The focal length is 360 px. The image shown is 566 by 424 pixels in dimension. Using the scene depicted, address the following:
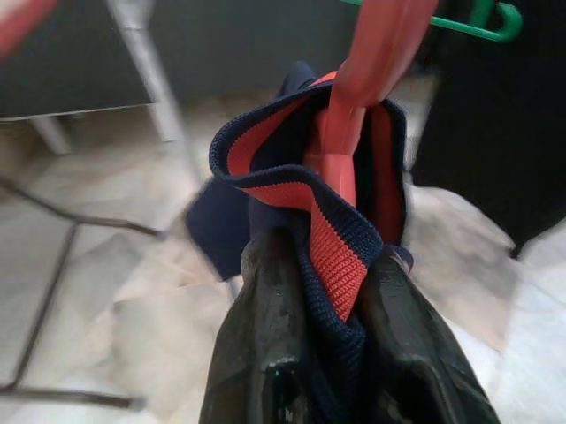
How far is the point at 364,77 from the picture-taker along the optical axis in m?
0.066

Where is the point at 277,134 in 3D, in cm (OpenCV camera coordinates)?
(-0.2, -2.1, 9.4)

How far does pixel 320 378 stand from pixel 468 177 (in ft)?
2.994

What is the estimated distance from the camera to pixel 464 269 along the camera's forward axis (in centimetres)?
93.8

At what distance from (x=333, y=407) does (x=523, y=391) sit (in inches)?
35.89

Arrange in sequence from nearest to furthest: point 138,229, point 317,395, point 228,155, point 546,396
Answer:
point 317,395
point 228,155
point 546,396
point 138,229

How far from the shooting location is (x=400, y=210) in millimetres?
107

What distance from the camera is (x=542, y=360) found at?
0.792 metres

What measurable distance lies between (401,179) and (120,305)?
3.086 ft

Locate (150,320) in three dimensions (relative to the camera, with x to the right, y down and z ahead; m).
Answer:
(-0.330, 0.258, 0.868)

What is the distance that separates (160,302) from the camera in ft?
2.938

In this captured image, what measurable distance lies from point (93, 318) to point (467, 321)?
0.902 meters

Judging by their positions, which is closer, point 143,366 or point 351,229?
point 351,229

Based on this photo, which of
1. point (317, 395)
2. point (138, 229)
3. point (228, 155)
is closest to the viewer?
point (317, 395)

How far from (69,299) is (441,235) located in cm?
100.7

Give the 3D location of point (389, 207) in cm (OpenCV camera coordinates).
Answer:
(3.0, -0.2, 10.6)

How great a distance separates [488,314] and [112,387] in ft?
2.888

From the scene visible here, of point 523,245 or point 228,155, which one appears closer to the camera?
point 228,155

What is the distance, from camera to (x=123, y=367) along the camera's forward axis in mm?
802

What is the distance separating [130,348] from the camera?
828mm

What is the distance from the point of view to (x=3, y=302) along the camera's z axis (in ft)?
2.948

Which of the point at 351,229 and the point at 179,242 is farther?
the point at 179,242

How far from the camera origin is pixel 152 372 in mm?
795
